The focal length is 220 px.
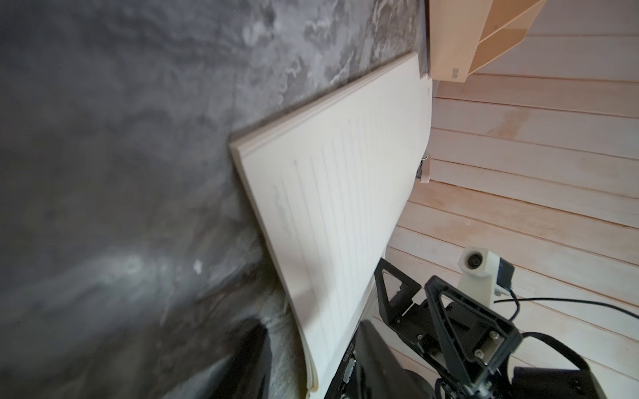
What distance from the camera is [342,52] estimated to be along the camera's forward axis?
92mm

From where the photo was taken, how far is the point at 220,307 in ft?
0.229

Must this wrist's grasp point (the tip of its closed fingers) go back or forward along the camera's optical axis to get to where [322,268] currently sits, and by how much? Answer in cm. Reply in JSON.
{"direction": "forward", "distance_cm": 2.1}

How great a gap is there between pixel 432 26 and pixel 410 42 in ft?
0.141

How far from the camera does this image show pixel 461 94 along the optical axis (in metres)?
0.534

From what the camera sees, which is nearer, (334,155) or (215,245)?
(215,245)

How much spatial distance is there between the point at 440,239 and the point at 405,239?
87 millimetres

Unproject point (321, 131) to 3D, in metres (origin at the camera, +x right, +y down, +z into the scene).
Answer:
(0.003, -0.025, 0.084)

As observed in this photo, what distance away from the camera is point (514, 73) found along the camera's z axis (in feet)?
1.600

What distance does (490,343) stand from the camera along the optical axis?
0.641 ft

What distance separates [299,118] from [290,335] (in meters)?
0.112

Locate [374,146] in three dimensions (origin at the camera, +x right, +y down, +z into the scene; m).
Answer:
(0.039, -0.034, 0.142)

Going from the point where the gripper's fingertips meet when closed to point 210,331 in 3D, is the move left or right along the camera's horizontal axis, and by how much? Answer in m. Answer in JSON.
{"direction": "left", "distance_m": 0.032}

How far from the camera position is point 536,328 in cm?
52.7

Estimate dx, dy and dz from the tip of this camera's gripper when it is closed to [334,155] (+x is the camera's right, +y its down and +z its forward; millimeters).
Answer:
(9, -70, 1)

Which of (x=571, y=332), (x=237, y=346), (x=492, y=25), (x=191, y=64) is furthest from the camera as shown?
(x=571, y=332)

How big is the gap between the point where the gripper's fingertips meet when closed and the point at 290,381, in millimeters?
89

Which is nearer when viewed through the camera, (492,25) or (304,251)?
(304,251)

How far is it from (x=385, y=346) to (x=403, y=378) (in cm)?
1.3

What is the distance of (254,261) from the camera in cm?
7.9

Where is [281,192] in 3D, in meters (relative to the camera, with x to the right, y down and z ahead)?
(-0.010, -0.004, 0.073)

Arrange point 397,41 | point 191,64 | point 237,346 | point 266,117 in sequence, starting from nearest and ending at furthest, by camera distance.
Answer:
point 191,64
point 266,117
point 237,346
point 397,41

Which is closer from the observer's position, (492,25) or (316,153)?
(316,153)

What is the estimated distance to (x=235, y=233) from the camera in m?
0.066

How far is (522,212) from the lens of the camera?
1.679 ft

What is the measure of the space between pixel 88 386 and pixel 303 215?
0.066 meters

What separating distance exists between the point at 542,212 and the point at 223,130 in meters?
0.691
